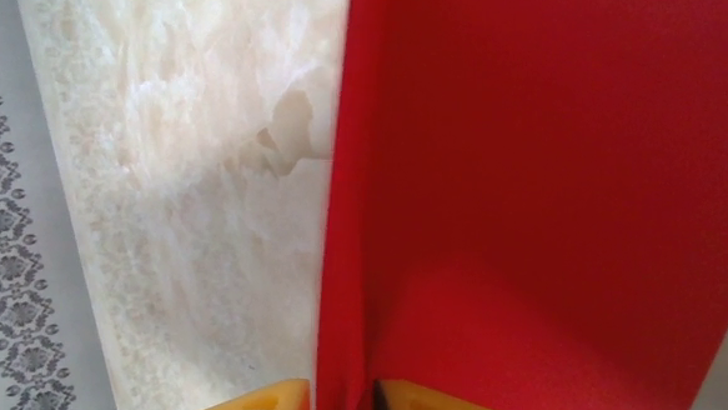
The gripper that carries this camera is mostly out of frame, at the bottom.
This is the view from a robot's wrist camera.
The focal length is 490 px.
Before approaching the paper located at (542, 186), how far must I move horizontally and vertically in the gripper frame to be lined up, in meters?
right by 0.041 m and up by 0.033 m
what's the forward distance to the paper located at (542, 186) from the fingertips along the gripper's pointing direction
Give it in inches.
1.0 in
